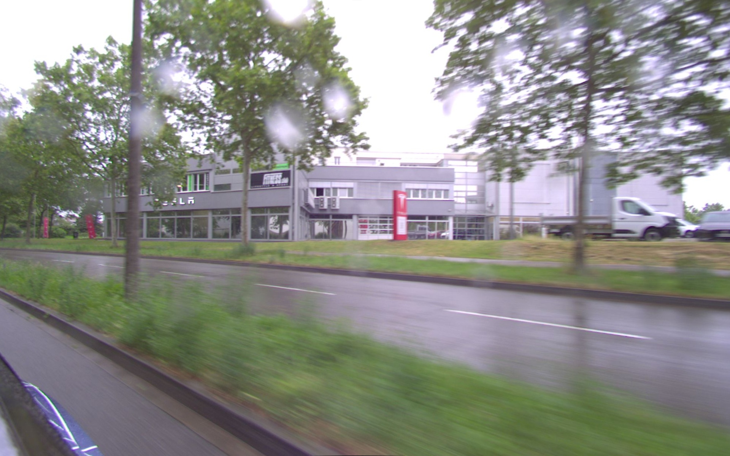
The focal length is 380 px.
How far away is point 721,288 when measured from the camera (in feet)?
24.3

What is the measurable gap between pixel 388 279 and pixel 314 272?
3.29m

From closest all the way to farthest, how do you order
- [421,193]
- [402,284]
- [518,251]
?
1. [402,284]
2. [518,251]
3. [421,193]

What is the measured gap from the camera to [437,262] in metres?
13.6

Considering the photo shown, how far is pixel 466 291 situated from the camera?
10115 millimetres

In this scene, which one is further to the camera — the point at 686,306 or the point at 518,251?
the point at 518,251

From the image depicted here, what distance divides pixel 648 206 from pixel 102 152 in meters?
33.6

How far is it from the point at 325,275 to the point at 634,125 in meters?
10.9

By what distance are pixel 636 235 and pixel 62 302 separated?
2197 cm

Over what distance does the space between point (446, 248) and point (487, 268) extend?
838 cm

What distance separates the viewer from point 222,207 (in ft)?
118

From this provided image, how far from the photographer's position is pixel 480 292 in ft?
32.3

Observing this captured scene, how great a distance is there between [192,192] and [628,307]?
38.2 metres

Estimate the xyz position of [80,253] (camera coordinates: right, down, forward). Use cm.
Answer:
(-1980, 185, 2688)

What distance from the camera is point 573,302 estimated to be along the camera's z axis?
8572mm

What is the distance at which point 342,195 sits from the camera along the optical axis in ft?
141

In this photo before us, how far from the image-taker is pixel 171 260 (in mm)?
20006

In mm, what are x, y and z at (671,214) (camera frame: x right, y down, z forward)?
(14349, -526, 17431)

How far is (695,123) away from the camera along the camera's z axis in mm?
10938

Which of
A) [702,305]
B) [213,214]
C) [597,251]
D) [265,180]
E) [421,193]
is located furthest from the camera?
[421,193]

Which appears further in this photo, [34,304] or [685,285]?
[685,285]

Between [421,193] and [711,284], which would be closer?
[711,284]

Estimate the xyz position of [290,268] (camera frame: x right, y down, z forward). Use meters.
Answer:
(-2.63, 1.54, 14.52)
